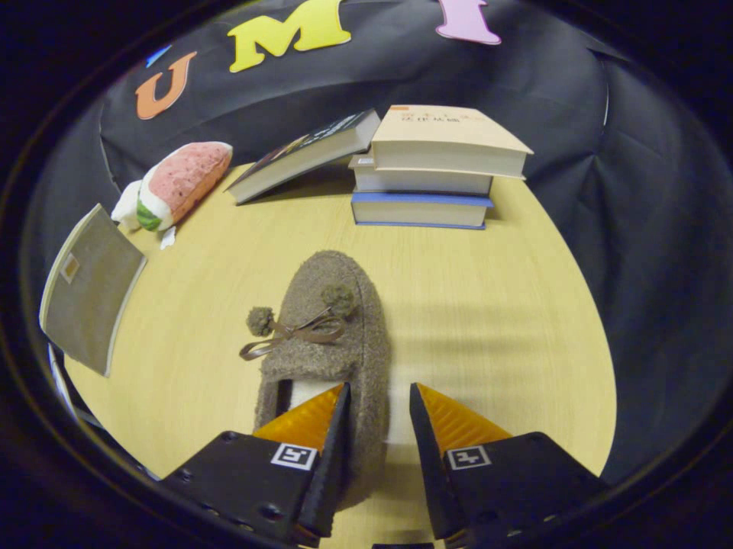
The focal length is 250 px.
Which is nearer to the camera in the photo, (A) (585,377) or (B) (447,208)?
(A) (585,377)

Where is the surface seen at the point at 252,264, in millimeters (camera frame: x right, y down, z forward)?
(-138, -15, 275)

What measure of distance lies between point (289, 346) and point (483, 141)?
0.904ft

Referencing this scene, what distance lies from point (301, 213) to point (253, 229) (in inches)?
2.94

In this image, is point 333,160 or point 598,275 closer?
point 333,160

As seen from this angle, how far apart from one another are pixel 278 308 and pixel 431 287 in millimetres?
148

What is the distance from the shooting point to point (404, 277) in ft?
0.77

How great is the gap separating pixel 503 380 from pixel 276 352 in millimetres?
168

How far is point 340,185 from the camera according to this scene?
385 mm

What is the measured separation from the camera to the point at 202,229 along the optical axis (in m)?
0.35

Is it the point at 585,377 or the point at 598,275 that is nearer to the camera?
the point at 585,377

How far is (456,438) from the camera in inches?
2.86

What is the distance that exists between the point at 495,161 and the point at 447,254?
13.0 centimetres

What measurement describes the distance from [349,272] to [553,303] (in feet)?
0.65

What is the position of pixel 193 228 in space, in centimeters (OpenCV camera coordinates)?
(-32.6, -9.8, 36.6)

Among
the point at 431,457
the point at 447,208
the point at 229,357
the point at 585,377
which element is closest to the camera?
the point at 431,457

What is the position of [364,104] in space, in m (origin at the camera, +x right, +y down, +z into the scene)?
(-0.021, -0.501, 0.481)

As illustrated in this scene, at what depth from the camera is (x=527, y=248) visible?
0.810ft

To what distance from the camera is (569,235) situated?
610 mm

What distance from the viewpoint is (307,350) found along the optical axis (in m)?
0.15

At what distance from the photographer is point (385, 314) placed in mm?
207

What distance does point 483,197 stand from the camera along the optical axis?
25.6 centimetres

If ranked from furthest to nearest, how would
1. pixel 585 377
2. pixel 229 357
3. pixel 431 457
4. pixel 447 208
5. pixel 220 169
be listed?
1. pixel 220 169
2. pixel 447 208
3. pixel 229 357
4. pixel 585 377
5. pixel 431 457
